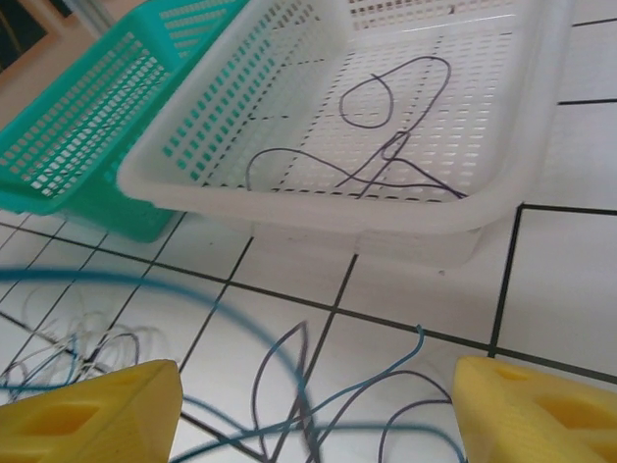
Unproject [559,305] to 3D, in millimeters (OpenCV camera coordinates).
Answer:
(138, 41, 211)

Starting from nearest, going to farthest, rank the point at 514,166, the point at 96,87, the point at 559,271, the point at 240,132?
the point at 514,166, the point at 559,271, the point at 240,132, the point at 96,87

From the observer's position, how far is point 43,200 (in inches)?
12.12

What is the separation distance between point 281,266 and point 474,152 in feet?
0.56

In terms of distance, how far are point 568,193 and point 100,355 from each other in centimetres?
37.6

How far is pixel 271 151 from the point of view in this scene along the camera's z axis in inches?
14.64

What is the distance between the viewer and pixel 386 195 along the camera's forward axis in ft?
0.98

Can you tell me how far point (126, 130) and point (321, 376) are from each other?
0.24m

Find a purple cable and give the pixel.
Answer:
(386, 143)

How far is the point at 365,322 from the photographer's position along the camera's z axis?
9.85 inches

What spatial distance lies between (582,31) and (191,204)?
1.146 ft

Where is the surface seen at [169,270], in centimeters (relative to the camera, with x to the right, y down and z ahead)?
(-12.8, 3.6, 35.5)

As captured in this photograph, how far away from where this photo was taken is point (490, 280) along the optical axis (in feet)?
0.77

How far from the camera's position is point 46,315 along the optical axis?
1.272ft

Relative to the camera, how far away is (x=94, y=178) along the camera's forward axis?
0.30 m

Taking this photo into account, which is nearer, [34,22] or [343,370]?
[343,370]

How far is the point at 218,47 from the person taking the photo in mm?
336

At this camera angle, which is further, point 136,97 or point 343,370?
point 136,97
